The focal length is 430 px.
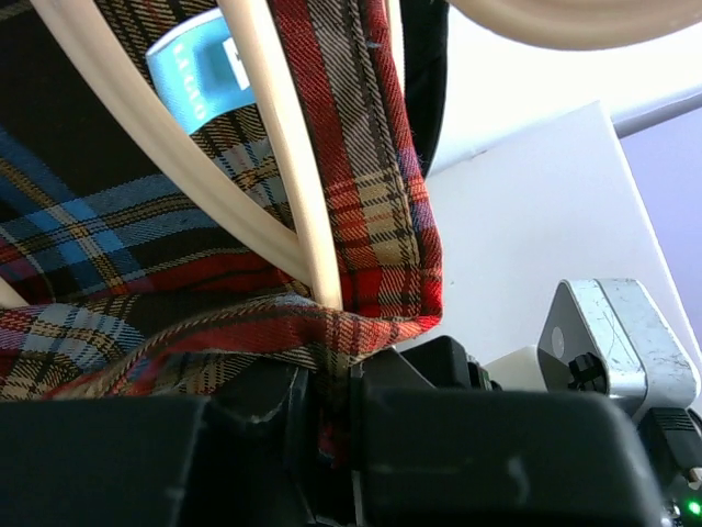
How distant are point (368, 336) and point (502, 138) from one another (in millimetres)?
1046

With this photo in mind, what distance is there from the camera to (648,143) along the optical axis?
977mm

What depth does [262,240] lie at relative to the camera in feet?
0.362

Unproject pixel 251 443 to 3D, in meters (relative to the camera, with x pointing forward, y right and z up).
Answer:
(0.049, -0.011, -0.021)

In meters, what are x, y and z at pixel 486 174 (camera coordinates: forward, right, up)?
(1.044, 0.330, 0.213)

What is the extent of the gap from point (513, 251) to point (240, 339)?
97.8 cm

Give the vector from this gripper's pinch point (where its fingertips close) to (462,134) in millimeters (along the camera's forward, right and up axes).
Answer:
(852, 266, 311)

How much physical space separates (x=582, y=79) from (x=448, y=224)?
0.417 meters

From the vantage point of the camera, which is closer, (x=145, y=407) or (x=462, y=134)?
(x=145, y=407)

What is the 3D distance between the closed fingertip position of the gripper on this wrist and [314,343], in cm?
5.6

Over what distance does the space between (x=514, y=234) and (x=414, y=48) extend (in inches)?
30.44

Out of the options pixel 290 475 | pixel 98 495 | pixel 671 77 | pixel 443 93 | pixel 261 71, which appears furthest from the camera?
pixel 671 77

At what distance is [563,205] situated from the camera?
37.33 inches

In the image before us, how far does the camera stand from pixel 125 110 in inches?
3.83

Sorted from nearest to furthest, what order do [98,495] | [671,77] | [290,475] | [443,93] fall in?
[98,495] → [290,475] → [443,93] → [671,77]

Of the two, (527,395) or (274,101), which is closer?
(527,395)

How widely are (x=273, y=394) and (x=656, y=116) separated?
120.1 centimetres

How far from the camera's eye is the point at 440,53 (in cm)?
30.6

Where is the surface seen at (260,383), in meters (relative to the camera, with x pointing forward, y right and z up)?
(0.084, -0.017, -0.024)

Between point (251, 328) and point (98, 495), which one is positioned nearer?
point (98, 495)

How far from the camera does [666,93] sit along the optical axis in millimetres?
934

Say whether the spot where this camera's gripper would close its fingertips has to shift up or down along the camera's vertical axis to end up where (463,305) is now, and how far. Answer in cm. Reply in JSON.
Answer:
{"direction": "down", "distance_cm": 8.7}

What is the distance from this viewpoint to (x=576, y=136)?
3.120 ft

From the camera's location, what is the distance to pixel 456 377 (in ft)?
0.465

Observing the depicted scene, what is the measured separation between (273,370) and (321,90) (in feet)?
0.215

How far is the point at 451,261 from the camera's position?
106.7 cm

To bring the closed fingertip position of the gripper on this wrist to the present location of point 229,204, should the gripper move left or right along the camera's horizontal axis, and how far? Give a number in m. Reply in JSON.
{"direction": "left", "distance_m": 0.024}
